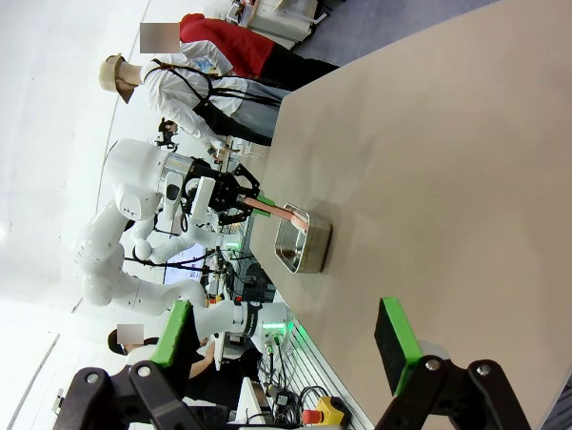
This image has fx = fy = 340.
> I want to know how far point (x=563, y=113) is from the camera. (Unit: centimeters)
It's about 24.4 centimeters away.
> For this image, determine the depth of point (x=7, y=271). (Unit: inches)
The depth is 152.5 inches.
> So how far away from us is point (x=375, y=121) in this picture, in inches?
23.5 inches or so.
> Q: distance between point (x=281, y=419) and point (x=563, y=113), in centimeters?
115.0 centimeters or so.
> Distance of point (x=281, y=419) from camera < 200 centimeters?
yes
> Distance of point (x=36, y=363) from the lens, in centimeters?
255.7 centimeters from the camera.
